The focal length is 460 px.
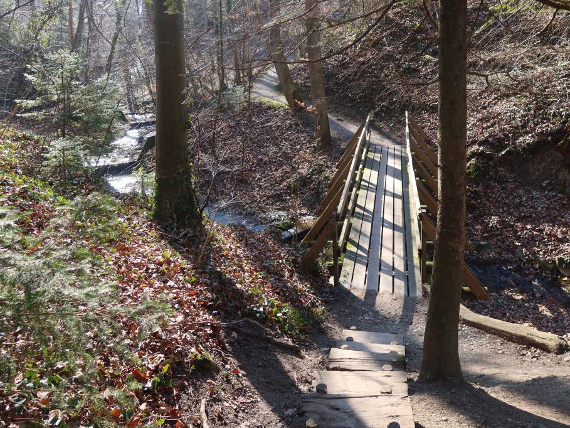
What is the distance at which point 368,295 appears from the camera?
8.54m

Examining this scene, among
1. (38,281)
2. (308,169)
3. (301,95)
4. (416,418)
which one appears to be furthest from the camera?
(301,95)

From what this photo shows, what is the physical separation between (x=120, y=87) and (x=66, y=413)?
12.2 meters

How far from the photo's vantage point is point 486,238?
1246cm

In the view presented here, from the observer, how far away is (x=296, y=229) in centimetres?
1228

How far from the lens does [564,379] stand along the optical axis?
525 centimetres

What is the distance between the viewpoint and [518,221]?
12646 mm

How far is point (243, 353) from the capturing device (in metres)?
5.56

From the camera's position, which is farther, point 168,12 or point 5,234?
point 168,12

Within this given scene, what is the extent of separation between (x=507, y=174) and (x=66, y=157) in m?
12.2

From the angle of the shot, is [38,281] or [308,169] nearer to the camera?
[38,281]

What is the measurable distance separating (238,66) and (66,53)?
270 inches

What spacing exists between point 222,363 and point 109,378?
148 centimetres

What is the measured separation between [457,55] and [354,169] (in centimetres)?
760

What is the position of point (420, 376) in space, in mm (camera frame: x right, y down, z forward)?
(1479, 1778, 5070)

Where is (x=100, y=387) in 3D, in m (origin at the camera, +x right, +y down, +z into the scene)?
(-1.41, 1.32, 3.51)

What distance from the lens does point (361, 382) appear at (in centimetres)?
489

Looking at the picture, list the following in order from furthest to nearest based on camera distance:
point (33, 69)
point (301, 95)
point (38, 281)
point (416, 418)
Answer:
point (301, 95) → point (33, 69) → point (416, 418) → point (38, 281)

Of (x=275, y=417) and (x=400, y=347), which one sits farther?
(x=400, y=347)

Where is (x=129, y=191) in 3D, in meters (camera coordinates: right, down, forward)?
(-3.94, -0.56, 11.64)

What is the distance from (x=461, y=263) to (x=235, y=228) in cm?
750

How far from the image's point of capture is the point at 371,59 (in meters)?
6.31

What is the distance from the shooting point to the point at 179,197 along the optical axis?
27.7 feet
